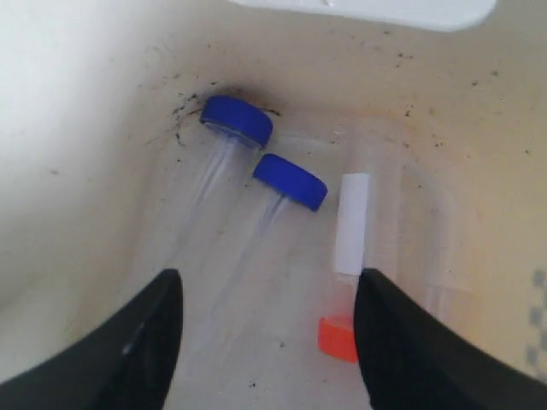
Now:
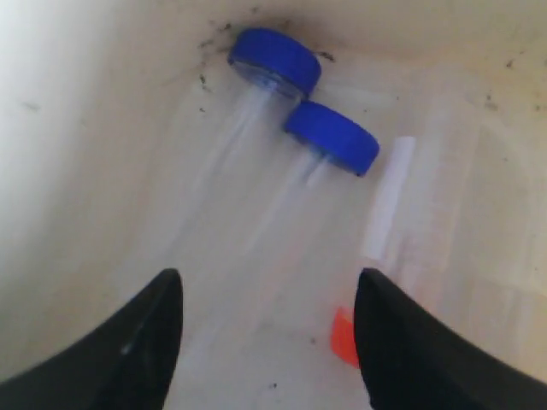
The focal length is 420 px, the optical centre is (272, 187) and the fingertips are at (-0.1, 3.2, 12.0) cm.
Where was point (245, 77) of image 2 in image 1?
[213, 133]
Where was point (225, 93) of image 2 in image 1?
[196, 146]
